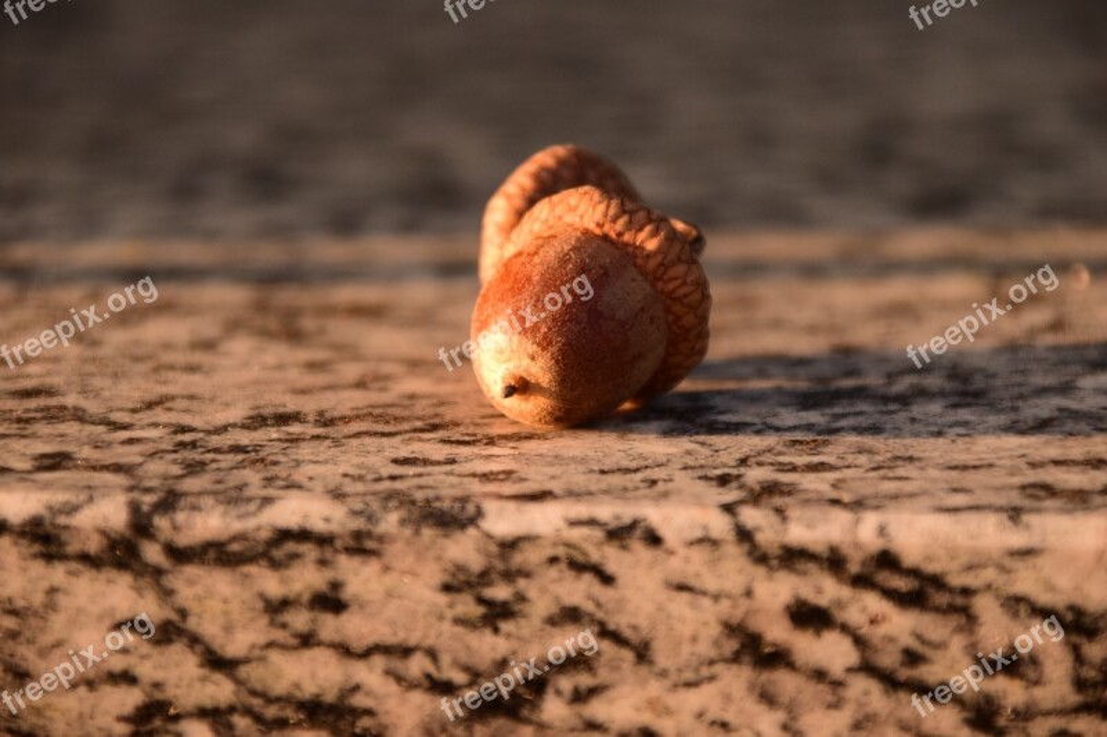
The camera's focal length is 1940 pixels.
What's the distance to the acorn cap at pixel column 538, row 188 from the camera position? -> ~15.1 cm
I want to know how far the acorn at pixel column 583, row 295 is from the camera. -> ~13.7 cm
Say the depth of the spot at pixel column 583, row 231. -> ~14.2 cm
